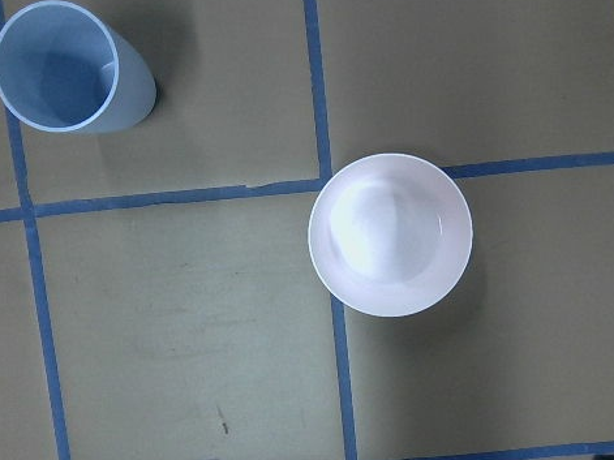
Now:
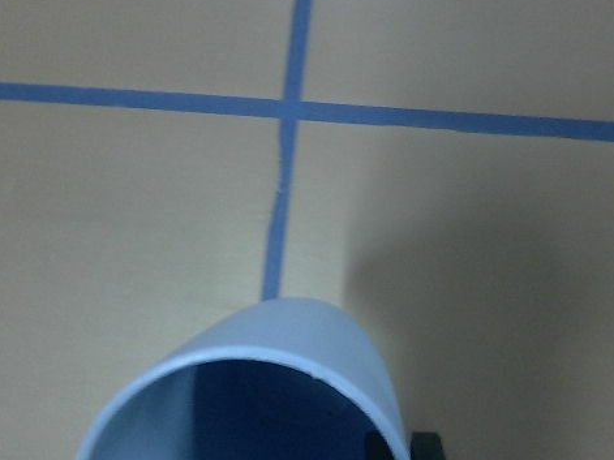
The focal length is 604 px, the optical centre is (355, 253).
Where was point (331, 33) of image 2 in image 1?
out of view
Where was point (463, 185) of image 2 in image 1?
out of view
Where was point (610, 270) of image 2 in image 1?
out of view
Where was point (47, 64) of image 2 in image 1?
out of view
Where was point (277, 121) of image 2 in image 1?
out of view
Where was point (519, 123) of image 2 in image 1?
out of view
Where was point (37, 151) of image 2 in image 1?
out of view
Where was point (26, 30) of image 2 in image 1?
out of view
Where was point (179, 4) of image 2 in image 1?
out of view
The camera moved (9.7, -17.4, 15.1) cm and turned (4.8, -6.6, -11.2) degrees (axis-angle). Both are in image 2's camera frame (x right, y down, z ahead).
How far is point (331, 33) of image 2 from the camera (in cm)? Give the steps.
Match in image 1: out of view, so can't triangulate
Depth by eye ≈ 31.1 cm
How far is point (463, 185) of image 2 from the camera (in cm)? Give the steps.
Match in image 1: out of view, so can't triangulate
Depth by eye ≈ 30.5 cm
